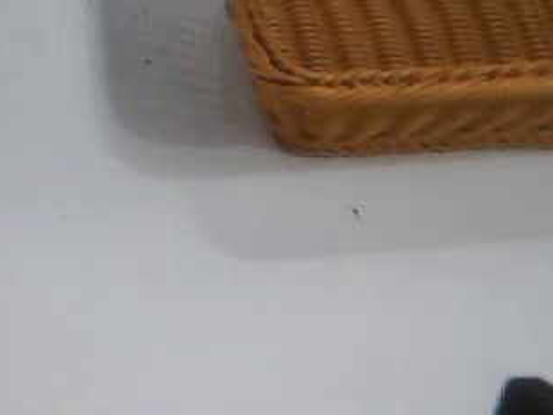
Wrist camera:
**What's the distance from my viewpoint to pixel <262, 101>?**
approx. 16.3 inches

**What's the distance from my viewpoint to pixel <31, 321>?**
approx. 14.4 inches

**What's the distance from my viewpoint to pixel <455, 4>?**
approx. 20.3 inches

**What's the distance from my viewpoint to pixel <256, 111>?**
approx. 17.9 inches

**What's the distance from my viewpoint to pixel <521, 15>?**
approx. 20.3 inches

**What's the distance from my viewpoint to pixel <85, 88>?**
approx. 17.7 inches

